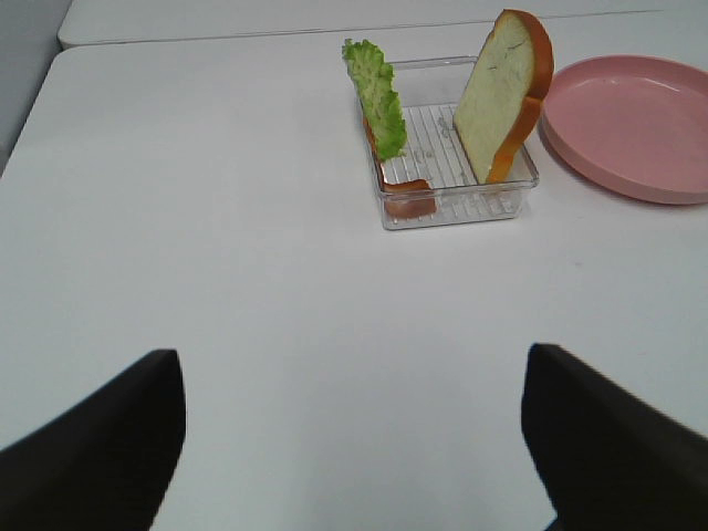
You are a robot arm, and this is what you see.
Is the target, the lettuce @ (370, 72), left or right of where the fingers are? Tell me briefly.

Should be right.

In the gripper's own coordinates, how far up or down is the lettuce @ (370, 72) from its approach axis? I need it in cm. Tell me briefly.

I'd say 3.8 cm up.

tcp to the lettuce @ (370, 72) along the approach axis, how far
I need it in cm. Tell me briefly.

Approximately 43.1 cm.

